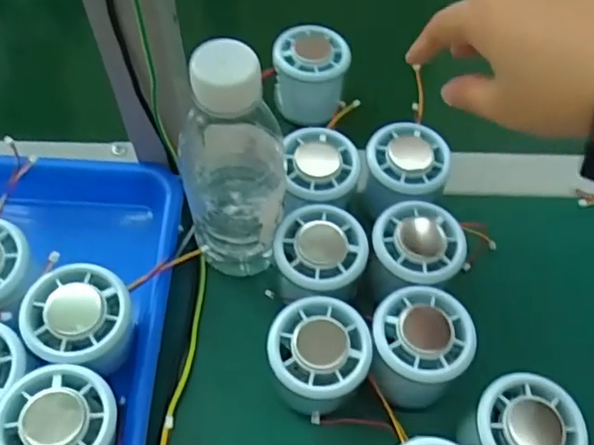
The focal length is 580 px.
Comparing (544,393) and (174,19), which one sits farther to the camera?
(174,19)

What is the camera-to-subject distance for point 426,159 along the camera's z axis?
1.265 ft

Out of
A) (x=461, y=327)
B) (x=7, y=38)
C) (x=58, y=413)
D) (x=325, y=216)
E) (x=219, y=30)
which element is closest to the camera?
(x=58, y=413)

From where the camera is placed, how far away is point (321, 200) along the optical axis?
374 mm

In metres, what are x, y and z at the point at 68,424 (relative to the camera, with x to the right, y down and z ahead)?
(-0.114, 0.101, 0.295)

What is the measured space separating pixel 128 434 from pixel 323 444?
12.6 cm

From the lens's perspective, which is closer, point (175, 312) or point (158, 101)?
point (158, 101)

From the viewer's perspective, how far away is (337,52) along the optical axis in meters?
0.445

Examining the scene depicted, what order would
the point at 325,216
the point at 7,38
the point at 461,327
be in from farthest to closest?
1. the point at 7,38
2. the point at 325,216
3. the point at 461,327

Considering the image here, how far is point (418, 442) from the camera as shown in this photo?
0.973 ft

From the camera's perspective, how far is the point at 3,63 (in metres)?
1.350

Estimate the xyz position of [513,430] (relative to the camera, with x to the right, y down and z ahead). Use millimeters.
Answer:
(115, 110, 302)

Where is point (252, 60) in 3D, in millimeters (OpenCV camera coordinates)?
(-20, -75, 267)

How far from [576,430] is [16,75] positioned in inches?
56.11

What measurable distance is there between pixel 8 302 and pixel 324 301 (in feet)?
0.591

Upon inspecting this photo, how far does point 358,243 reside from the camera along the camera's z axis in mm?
354

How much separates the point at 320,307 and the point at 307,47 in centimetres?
21.3

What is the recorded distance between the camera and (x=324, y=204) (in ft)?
1.211

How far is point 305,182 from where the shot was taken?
37.9cm

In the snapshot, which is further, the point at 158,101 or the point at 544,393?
the point at 158,101

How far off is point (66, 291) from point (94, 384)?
0.176 feet

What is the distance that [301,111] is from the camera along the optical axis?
461mm
